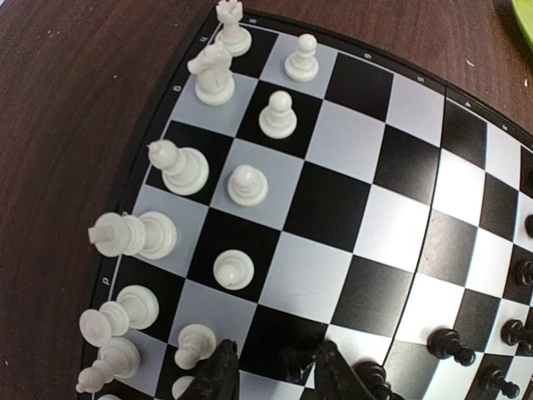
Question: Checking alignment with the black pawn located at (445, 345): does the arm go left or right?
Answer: Right.

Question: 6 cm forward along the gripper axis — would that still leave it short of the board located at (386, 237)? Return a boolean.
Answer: False

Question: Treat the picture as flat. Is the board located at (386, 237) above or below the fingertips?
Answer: Above.

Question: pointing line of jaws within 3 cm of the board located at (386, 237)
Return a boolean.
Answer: False

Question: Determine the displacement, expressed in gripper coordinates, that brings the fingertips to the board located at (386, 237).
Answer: 4.7 cm right; 2.7 cm up; 3.7 cm forward.

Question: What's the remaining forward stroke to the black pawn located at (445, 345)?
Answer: Approx. 0.5 cm.

